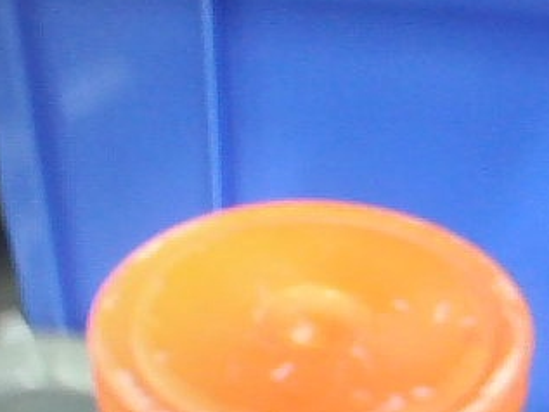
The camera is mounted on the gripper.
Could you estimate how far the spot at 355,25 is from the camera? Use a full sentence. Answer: The estimated depth of the spot at 355,25 from the camera is 23.9 cm.
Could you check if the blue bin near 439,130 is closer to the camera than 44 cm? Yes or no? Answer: yes
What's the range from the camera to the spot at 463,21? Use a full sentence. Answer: The distance from the camera to the spot at 463,21 is 22.9 cm.
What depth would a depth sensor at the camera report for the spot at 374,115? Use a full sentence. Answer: Relative to the camera, the spot at 374,115 sits at a depth of 25.2 cm.
